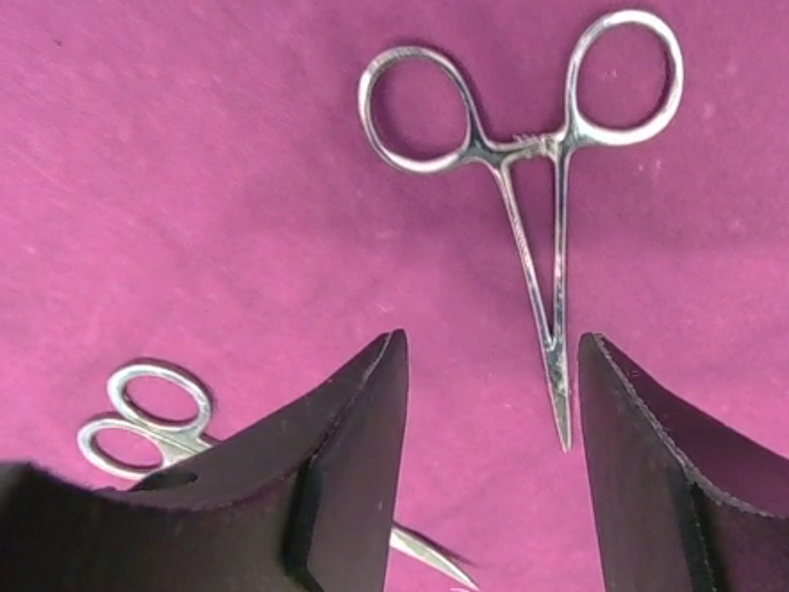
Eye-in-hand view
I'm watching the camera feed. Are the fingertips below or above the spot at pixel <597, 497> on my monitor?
Above.
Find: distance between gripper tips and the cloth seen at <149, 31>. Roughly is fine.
4 inches.
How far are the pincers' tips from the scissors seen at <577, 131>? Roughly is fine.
2 inches.
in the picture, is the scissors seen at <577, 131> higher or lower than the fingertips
Higher.
